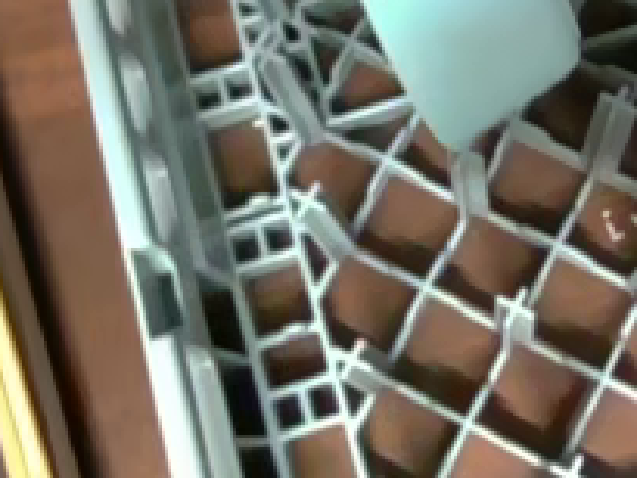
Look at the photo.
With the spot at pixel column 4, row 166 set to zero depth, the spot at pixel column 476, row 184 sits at -4.1 inches.
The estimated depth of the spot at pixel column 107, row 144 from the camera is 13.3 inches.
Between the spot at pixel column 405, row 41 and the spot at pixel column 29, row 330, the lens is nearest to the spot at pixel column 405, row 41.
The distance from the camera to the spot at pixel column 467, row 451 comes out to 15.4 inches.
